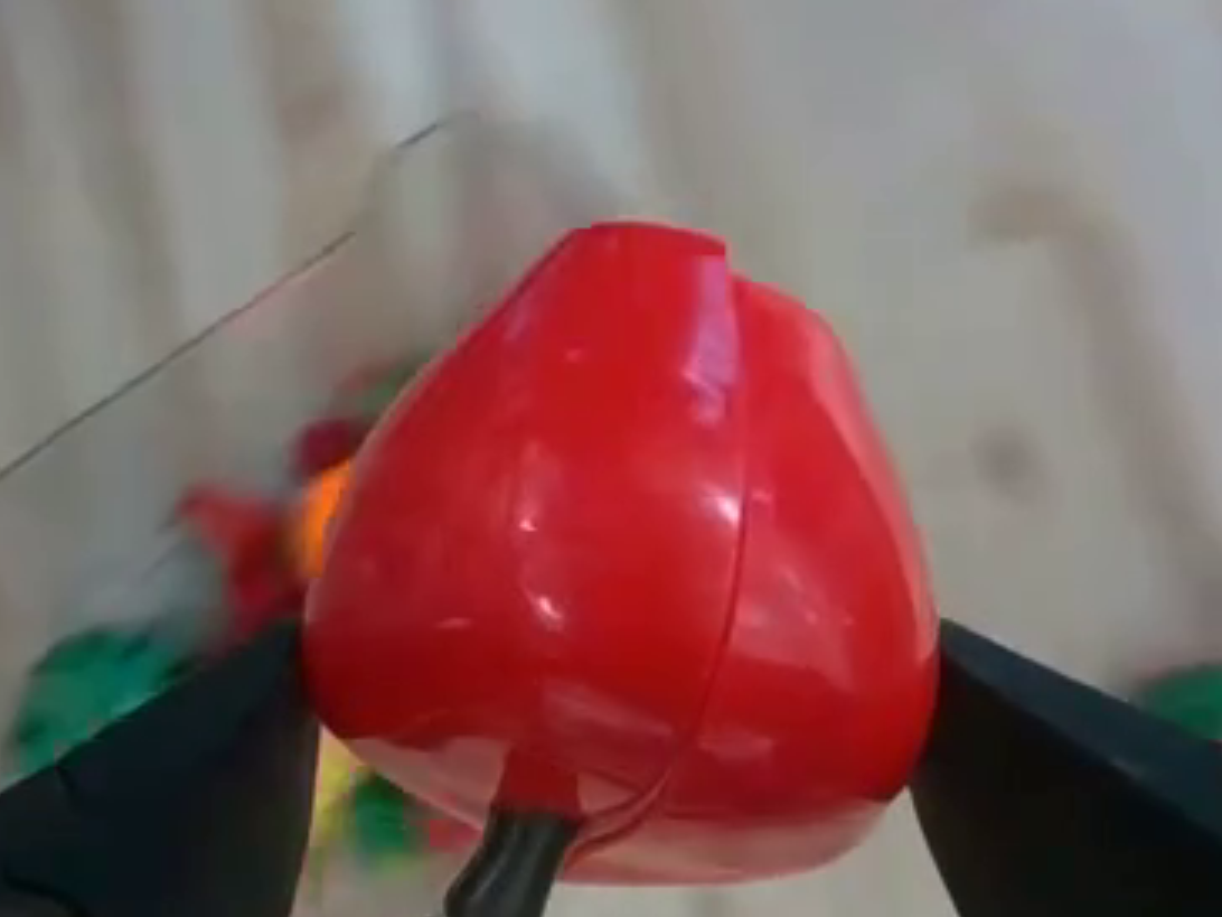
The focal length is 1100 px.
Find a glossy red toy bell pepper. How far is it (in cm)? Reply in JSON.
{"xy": [619, 606], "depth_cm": 8.0}
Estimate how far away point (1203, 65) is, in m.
0.337
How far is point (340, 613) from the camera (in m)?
0.090
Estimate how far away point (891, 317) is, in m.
0.348
